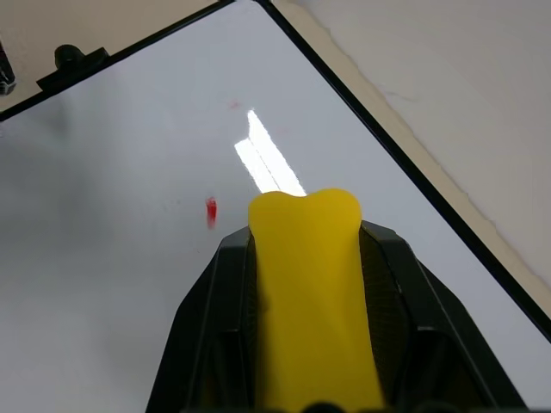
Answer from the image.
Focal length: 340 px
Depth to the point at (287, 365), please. approx. 7.5 centimeters
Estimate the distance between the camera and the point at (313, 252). approx. 8.8 centimeters
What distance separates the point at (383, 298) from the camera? approx. 7.2 centimeters
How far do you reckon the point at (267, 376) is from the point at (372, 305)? approx. 2.8 centimeters
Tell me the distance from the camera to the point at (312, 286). approx. 8.3 centimeters
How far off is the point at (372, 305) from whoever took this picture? approx. 7.7 centimeters
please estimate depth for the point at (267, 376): approx. 7.4 centimeters
